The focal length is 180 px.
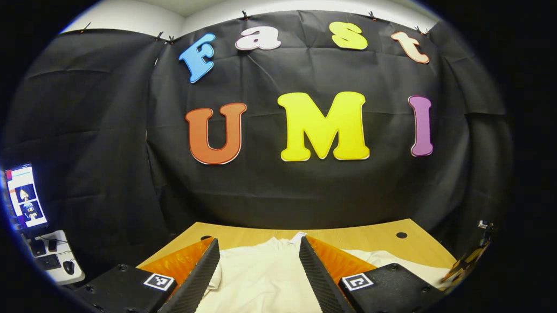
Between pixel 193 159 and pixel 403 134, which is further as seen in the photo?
pixel 193 159

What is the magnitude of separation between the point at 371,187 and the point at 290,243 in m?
0.410

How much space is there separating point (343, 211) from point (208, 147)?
2.174ft

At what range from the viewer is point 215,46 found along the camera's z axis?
70.9 centimetres

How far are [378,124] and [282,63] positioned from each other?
487 millimetres

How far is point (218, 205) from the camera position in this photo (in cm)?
72.9

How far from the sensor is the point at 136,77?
2.094 feet

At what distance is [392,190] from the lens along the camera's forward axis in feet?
1.972

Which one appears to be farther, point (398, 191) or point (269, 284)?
point (398, 191)

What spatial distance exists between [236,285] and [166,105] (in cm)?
95.1

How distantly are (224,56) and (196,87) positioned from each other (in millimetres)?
229

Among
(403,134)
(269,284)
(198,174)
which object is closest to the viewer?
(269,284)

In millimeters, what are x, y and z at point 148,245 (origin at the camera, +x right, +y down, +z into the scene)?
(-754, 583, 656)

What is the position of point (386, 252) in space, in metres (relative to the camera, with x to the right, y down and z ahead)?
(0.376, 0.351, 0.405)

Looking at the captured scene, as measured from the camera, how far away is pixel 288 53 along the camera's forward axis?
65.2 centimetres

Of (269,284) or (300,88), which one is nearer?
(269,284)

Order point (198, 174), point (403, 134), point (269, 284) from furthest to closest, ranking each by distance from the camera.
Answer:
point (198, 174), point (403, 134), point (269, 284)

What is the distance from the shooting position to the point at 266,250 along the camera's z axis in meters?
0.526

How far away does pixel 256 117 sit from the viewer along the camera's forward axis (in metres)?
0.684

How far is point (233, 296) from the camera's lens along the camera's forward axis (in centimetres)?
28.3

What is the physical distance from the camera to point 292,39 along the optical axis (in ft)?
2.118

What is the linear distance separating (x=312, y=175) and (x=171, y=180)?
2.314 ft

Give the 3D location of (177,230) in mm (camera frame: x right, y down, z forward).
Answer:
(-588, 488, 792)
